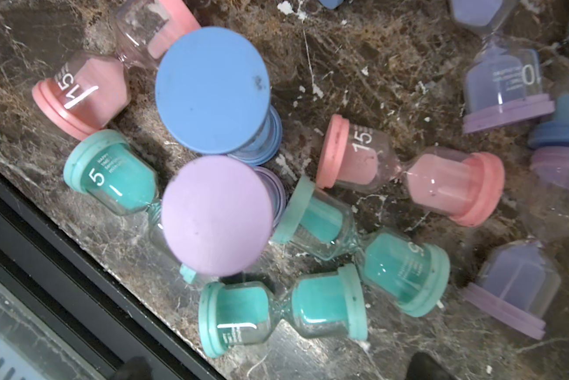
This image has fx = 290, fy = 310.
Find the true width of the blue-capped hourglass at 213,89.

Probably around 1.7 in.

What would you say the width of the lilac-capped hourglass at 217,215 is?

Close to 1.7 in.

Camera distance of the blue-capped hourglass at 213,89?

4.2 in or so.

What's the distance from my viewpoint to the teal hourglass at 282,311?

Close to 7.4 in.

